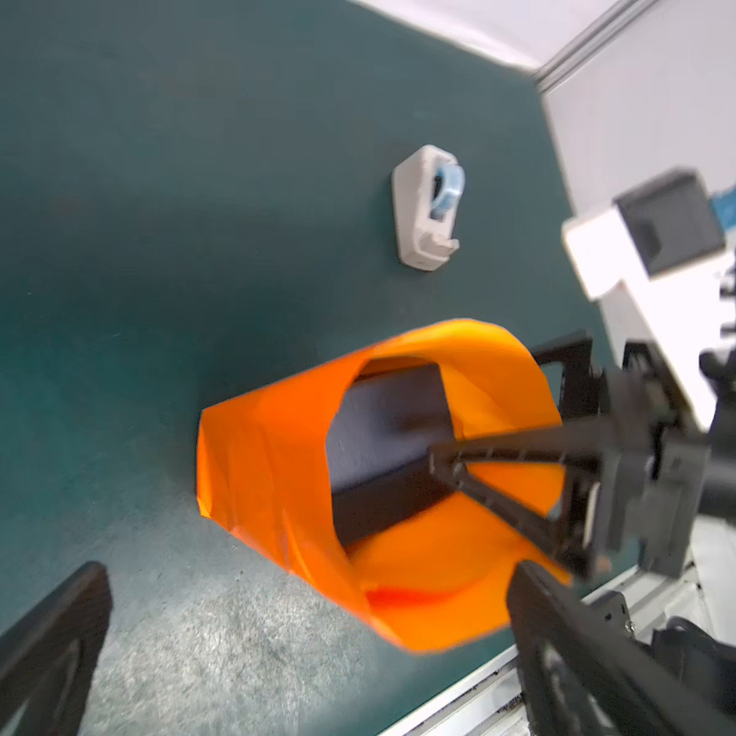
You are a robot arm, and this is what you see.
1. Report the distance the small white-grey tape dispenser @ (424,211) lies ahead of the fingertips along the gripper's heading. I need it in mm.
393
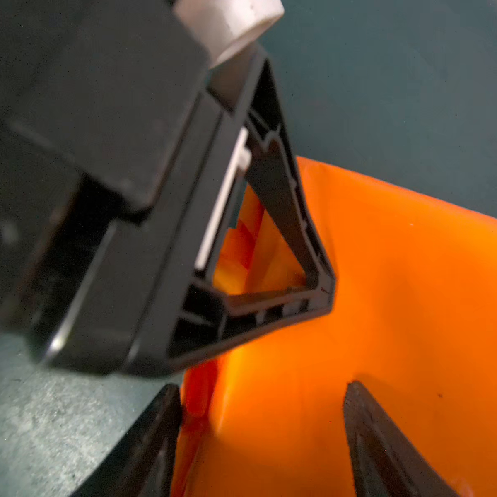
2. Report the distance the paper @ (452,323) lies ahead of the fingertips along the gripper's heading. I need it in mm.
34
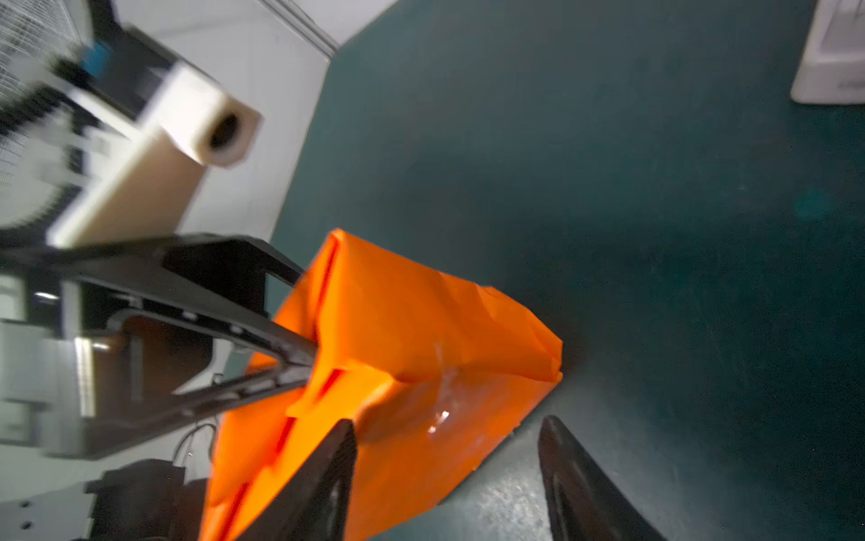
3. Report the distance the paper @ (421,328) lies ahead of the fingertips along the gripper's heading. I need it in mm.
29
